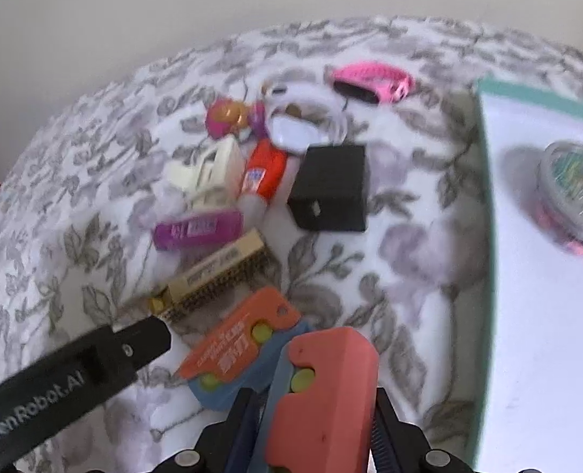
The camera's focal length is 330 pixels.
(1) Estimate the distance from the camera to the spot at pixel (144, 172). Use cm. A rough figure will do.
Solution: I'd estimate 30 cm.
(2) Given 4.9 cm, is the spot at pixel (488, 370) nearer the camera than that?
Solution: no
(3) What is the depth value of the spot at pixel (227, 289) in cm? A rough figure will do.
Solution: About 20 cm.
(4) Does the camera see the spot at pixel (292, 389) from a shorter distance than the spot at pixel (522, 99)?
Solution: yes
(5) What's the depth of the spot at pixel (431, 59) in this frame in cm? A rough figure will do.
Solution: Roughly 27 cm from the viewpoint.
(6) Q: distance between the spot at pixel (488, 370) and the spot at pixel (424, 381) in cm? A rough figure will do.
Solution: Around 4 cm, point to point.
